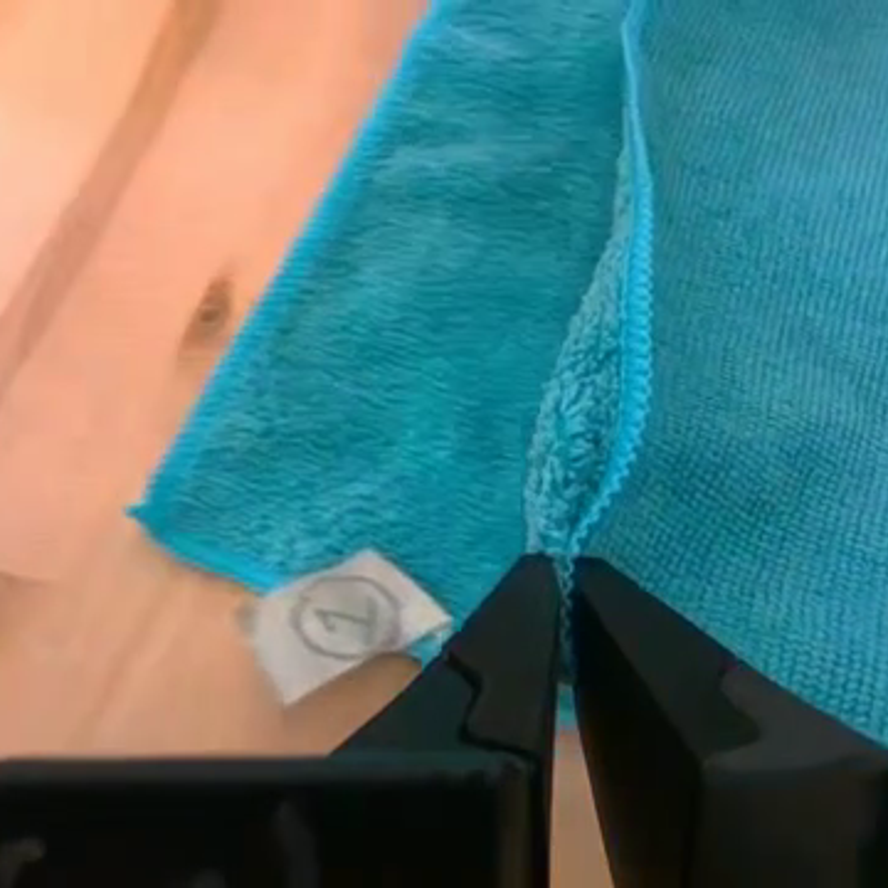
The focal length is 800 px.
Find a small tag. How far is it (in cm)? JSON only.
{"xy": [351, 612], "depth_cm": 15.4}
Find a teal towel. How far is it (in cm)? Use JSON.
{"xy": [674, 324], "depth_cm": 17.5}
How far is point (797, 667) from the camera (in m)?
0.15
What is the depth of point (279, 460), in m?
0.17
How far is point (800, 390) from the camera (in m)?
0.17
